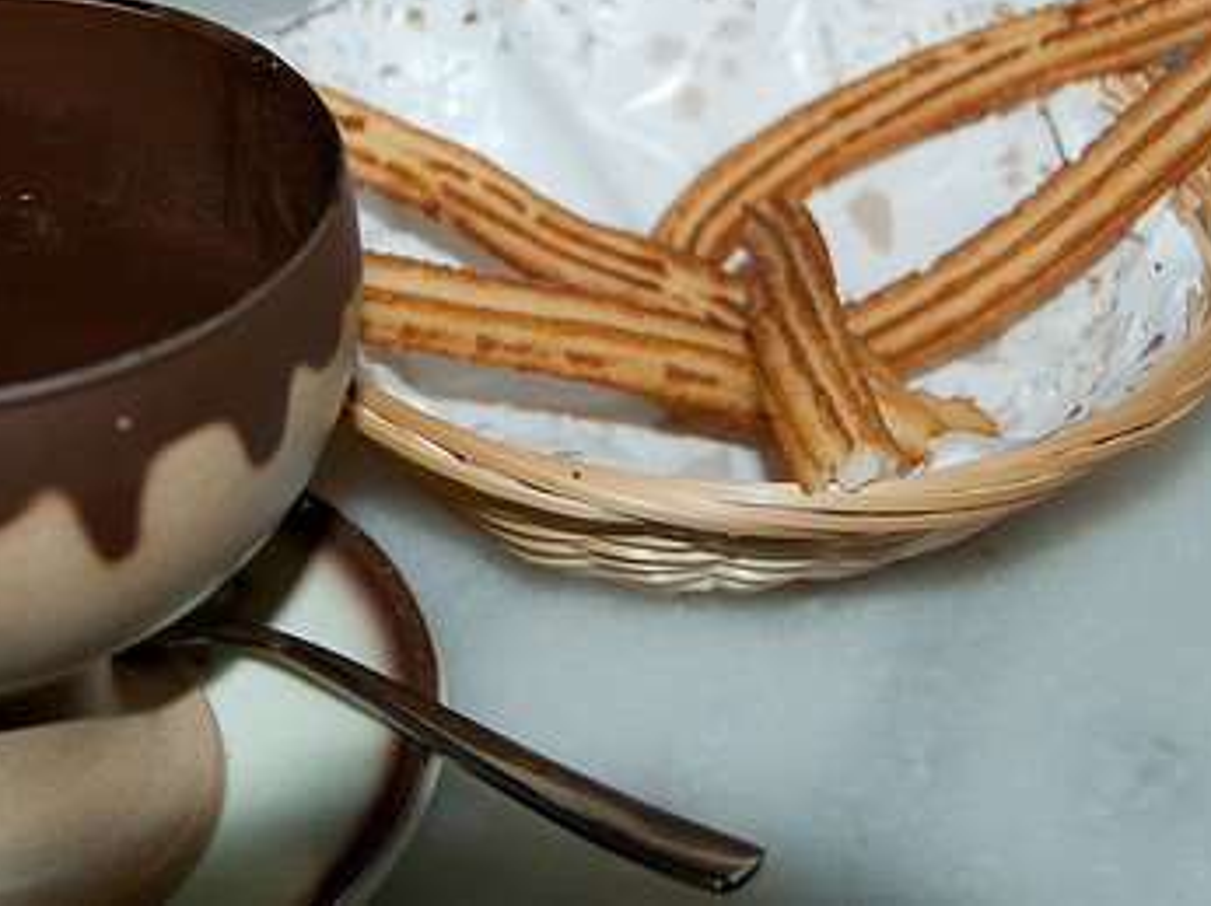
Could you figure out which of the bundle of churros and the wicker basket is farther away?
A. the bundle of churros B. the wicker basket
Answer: A. the bundle of churros
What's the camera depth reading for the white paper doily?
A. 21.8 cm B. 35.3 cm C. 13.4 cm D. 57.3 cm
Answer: D. 57.3 cm
